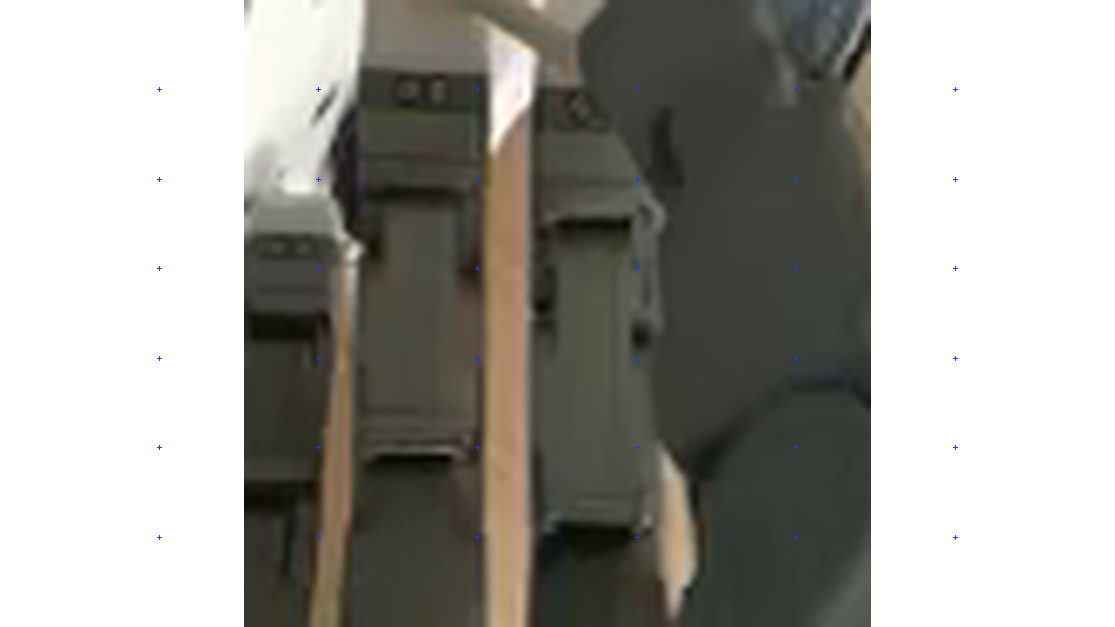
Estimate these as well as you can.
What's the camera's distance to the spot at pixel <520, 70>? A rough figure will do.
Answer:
93 centimeters
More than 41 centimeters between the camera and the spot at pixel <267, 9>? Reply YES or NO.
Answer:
YES
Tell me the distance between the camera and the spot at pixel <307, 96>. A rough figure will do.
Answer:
72 centimeters
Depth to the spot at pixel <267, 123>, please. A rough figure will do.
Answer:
65 centimeters
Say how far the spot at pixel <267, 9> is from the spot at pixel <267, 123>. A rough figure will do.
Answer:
11 centimeters
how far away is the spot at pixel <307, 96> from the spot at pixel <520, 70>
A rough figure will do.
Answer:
27 centimeters
